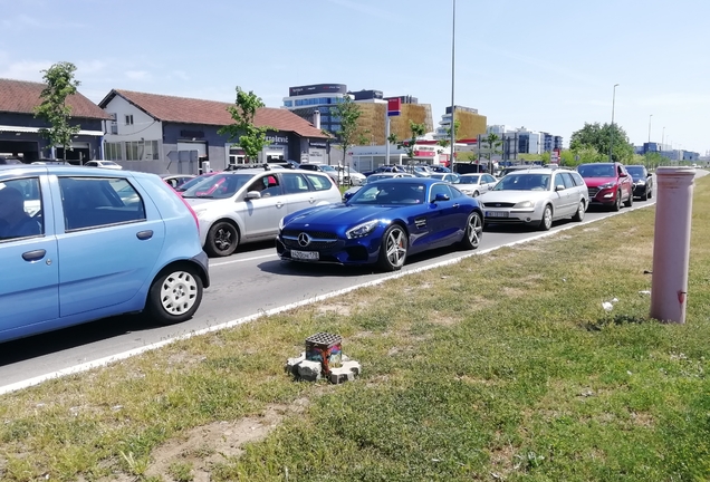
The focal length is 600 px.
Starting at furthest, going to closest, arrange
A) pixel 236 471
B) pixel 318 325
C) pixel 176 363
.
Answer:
pixel 318 325
pixel 176 363
pixel 236 471

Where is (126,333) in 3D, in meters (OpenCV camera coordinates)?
(-2.25, 0.91, 5.92)

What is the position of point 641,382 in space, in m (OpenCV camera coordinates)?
(1.99, 0.98, 4.16)

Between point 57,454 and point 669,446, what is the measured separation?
11.0 ft

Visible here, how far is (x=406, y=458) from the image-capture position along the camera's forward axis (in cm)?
317

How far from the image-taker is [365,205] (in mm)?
10023

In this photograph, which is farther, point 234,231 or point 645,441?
point 234,231

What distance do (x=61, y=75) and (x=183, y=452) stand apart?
3759 cm

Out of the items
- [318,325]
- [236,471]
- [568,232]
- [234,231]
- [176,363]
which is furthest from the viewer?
[568,232]

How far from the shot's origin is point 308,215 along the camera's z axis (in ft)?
31.1

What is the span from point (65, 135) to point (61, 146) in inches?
134

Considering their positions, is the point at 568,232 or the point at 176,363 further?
the point at 568,232

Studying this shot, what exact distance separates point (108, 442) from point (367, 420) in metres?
1.49

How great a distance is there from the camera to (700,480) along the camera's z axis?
2.95 metres

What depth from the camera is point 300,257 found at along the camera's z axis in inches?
354

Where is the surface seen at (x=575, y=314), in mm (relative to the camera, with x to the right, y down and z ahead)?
(2227, 739, 6062)

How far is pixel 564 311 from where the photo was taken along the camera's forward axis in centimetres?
616

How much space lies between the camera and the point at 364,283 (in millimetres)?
8242

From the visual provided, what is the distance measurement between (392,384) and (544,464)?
51.8 inches

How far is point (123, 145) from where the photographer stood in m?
54.1

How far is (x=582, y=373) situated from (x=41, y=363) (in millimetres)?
4348

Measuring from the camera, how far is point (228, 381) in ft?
14.1

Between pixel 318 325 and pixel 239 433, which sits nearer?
pixel 239 433
